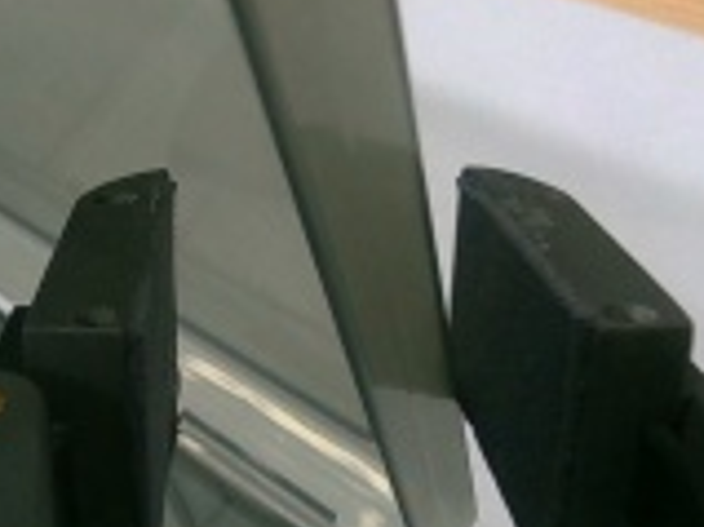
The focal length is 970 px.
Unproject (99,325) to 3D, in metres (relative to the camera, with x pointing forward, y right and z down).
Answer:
(0.073, -0.020, 0.005)

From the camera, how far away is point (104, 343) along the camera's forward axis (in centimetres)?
7.2

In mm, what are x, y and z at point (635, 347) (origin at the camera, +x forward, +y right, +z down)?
(76, 21, 6)

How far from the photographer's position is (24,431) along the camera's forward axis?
0.066 metres

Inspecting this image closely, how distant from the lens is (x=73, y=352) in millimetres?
72

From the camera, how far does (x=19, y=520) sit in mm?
58

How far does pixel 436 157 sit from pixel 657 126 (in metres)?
0.052

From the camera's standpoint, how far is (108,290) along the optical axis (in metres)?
0.078

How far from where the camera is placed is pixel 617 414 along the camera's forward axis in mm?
79

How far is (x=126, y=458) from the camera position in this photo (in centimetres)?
7.5

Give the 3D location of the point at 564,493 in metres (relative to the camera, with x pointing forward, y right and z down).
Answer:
(0.082, 0.017, 0.019)

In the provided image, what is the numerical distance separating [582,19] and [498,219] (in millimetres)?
187

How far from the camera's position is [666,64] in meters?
0.250

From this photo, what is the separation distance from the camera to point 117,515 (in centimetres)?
7.6
